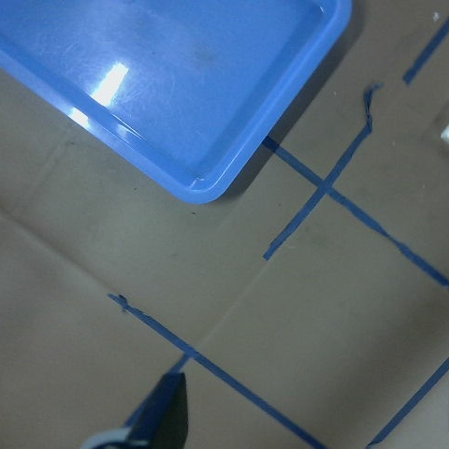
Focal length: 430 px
<question>In gripper coordinates, how is the tray @ (181, 84) offset from the fingertips?</question>
<answer>Left by 12.0 cm, then up by 17.6 cm, then forward by 30.7 cm</answer>
